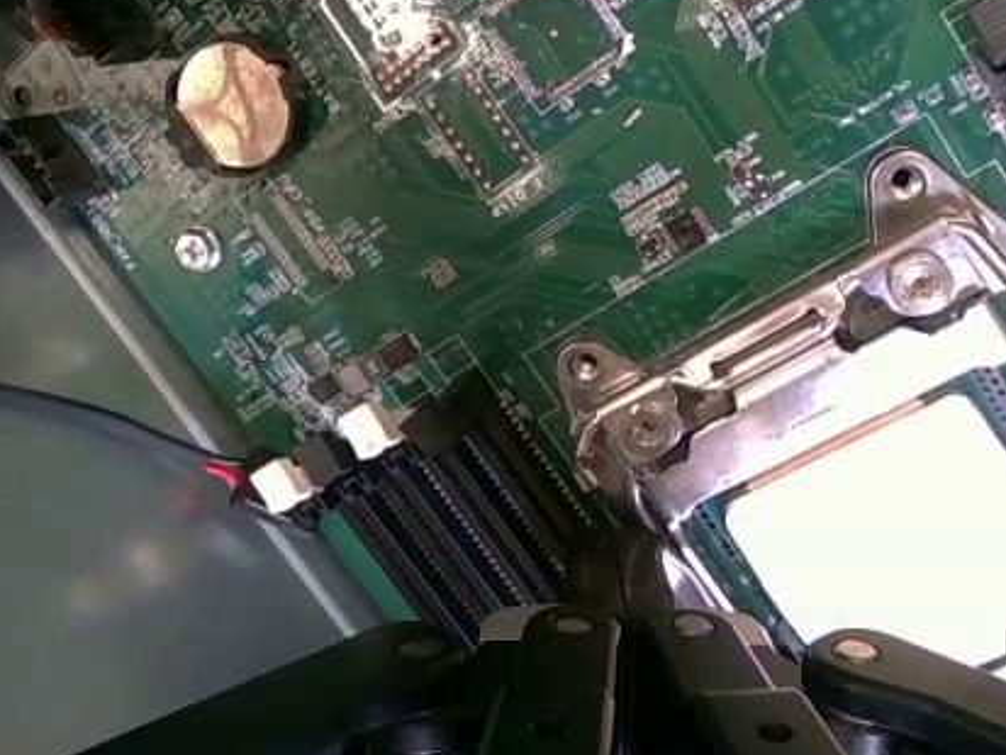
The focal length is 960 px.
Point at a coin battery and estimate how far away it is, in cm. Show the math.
Location: (235, 108)
Edge pixels: (201, 47), (281, 157)
Span in pixels = sqrt((281 - 201)^2 + (157 - 47)^2) = 136 px
True span ≈ 2.1 cm
Distance = focal length * true span / span in pixels = 960 * 2.1 / 136 = 14.8 cm
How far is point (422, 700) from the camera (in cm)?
9.8
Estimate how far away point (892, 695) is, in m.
0.095
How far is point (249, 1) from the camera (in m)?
0.152
